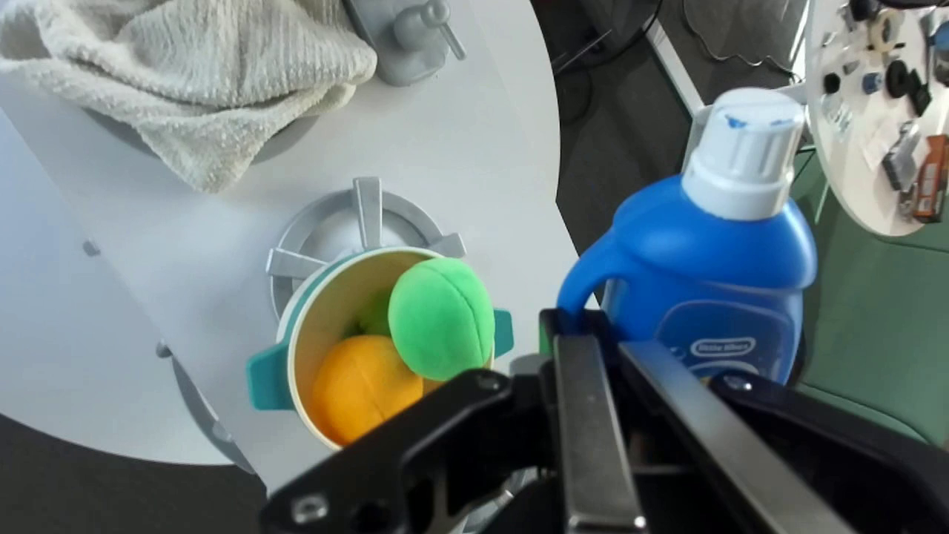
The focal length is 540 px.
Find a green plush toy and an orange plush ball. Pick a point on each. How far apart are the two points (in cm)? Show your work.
Green plush toy: pixel (440, 302), depth: about 27.9 cm
Orange plush ball: pixel (367, 386), depth: about 30.0 cm
Difference in the image plane: about 6.3 cm
Depth difference = 30.0 - 27.9 = 2.1 cm
Distance = sqrt(difference in the image plane^2 + depth difference^2) = sqrt(6.3^2 + 2.1^2) = 6.6 cm
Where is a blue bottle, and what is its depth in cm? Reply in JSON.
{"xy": [703, 258], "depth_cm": 12.9}
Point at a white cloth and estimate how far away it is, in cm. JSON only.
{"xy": [205, 71], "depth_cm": 28.9}
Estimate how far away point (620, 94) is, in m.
2.05
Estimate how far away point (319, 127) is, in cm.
36.2
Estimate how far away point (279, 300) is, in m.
0.34
